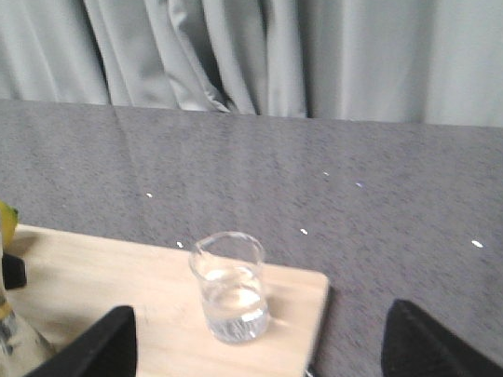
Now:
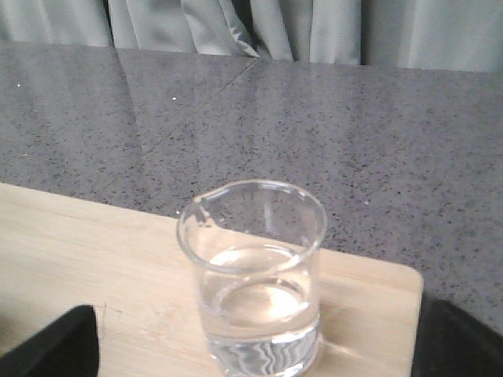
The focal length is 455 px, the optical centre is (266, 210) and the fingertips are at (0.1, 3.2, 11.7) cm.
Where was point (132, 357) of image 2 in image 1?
[166, 334]
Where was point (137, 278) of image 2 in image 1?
[161, 290]
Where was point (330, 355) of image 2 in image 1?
[273, 325]
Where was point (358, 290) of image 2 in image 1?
[290, 289]
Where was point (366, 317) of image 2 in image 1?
[293, 304]
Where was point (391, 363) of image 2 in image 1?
[305, 327]
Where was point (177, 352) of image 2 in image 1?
[190, 329]
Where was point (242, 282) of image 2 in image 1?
[224, 288]
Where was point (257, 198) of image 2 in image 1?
[229, 242]
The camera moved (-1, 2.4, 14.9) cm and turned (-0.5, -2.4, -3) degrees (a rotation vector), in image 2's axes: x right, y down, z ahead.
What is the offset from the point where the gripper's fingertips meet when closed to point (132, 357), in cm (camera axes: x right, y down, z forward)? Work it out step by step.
In image 1: (166, 334)
Lens distortion: small
Without the rotation = (166, 334) rotated by (0.5, 2.4, 3) degrees = (180, 324)
Disparity in x = 180 − 132 = 48 px
Pixels from centre = 180 − 266 = -86 px
Depth = (focal length × move right − pixels from centre × move ahead) ÷ disparity = (455 × (-1) − (-86) × 14.9) ÷ 48 = (-455 − (-1281.4)) ÷ 48 = 826.4 ÷ 48 = 17.2 cm
Right of the camera = (x − centre x) × depth ÷ focal length = (132 − 266) × 17.2 ÷ 455 = -5.1 cm
Down from the camera = (y − centre y) × depth ÷ focal length = (357 − 210) × 17.2 ÷ 455 = 5.6 cm
Offset = (right, down, depth) − fingertips = (-5.1, 5.6, 17.2) − (0.1, 3.2, 11.7) = (-5.2, 2.4, 5.5) cm
Between the fingers? no
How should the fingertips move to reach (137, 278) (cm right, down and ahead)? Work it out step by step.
In image 1: (161, 290)
Lens distortion: small
Without the rotation = (161, 290) rotated by (0.5, 2.4, 3) degrees = (177, 280)
Disparity in x = 177 − 137 = 40 px
Pixels from centre = 177 − 266 = -89 px
Depth = (focal length × move right − pixels from centre × move ahead) ÷ disparity = (455 × (-1) − (-89) × 14.9) ÷ 40 = (-455 − (-1326.1)) ÷ 40 = 871.1 ÷ 40 = 21.8 cm
Right of the camera = (x − centre x) × depth ÷ focal length = (137 − 266) × 21.8 ÷ 455 = -6.2 cm
Down from the camera = (y − centre y) × depth ÷ focal length = (278 − 210) × 21.8 ÷ 455 = 3.3 cm
Offset = (right, down, depth) − fingertips = (-6.2, 3.3, 21.8) − (0.1, 3.2, 11.7) = (-6.3, 0.1, 10.1) cm
Between the fingers? no
